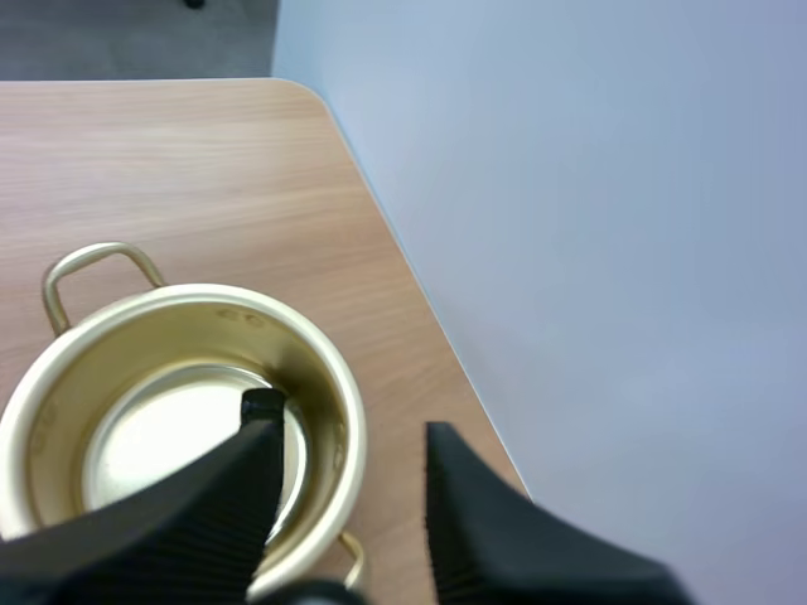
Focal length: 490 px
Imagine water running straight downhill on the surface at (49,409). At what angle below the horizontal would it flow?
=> 76°
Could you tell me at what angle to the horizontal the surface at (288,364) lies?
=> 81°
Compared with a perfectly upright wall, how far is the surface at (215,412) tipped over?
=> 88°
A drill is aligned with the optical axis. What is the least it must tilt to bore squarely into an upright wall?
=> 54°
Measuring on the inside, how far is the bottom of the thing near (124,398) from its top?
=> 7 cm
